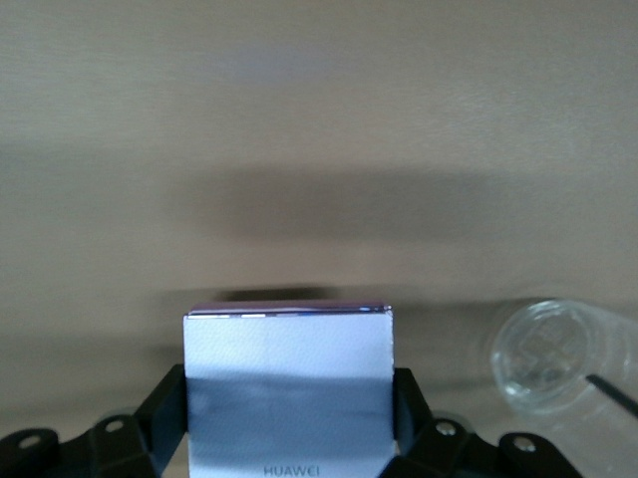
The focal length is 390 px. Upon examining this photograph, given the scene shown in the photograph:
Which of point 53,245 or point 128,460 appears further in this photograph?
point 53,245

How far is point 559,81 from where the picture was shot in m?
0.17

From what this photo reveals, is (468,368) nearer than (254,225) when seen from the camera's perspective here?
No

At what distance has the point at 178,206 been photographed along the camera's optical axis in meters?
0.15

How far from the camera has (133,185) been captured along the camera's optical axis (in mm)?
151

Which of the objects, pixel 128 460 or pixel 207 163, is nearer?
pixel 128 460

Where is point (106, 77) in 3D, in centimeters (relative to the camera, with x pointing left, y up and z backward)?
(8.0, 6.1, -14.1)

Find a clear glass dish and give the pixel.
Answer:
(549, 354)

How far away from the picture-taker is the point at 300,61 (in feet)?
0.49

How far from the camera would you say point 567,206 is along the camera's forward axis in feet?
0.59

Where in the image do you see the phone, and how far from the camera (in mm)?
(287, 358), 142 mm

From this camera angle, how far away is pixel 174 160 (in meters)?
0.15

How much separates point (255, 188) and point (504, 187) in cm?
11.1

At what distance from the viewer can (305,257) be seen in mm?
167

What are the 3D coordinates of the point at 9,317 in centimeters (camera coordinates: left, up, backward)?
(12.7, -3.1, -15.5)

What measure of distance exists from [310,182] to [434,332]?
0.304 ft

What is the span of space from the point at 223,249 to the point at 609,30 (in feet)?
0.62

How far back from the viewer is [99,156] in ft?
0.48

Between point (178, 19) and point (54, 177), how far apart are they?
0.250 ft
